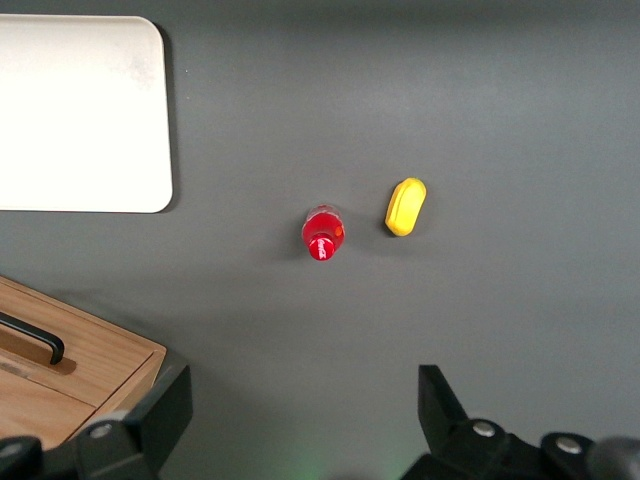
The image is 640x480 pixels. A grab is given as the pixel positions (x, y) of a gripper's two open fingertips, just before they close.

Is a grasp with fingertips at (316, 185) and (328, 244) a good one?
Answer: No

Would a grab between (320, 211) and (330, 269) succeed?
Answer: Yes

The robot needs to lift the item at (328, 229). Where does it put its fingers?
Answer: [[296, 244], [347, 231]]

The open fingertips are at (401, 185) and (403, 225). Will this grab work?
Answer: No

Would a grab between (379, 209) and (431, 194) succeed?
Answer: Yes

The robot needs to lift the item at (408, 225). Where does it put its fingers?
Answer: [[383, 198], [421, 212]]

